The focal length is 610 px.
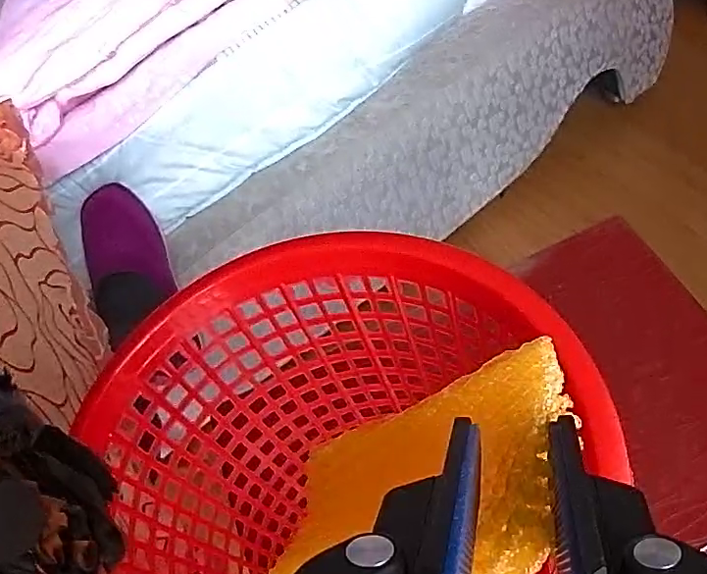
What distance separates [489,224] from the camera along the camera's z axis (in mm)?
951

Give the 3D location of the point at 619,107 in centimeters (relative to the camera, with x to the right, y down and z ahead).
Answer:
(48.9, -34.7, 103.0)

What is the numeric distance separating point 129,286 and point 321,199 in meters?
0.27

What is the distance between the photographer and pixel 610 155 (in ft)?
3.15

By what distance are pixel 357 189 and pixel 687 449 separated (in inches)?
22.48

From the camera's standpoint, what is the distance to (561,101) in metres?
0.90

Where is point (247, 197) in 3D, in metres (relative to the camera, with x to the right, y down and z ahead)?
(-0.141, -0.114, 0.776)

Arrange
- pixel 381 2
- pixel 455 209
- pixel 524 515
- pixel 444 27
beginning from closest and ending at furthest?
pixel 524 515 < pixel 381 2 < pixel 444 27 < pixel 455 209

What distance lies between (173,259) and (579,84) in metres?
0.68

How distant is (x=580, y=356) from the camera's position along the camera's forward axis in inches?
6.67

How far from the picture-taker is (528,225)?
92.7cm

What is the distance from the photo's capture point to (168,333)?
0.24m

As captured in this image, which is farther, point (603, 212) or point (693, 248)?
point (603, 212)

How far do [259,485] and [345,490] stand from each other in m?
0.16

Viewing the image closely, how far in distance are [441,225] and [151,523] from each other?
0.74 m

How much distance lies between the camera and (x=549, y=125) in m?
0.92

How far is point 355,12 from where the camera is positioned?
0.74 meters

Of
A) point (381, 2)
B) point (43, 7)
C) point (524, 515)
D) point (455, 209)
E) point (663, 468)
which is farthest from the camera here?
point (455, 209)

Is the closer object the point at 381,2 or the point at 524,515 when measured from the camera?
the point at 524,515

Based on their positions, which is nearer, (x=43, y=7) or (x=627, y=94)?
(x=43, y=7)

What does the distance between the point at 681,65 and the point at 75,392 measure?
1.23 meters

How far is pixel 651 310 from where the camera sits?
36.6 cm

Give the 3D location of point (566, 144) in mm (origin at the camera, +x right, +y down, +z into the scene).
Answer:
(369, -256, 1003)
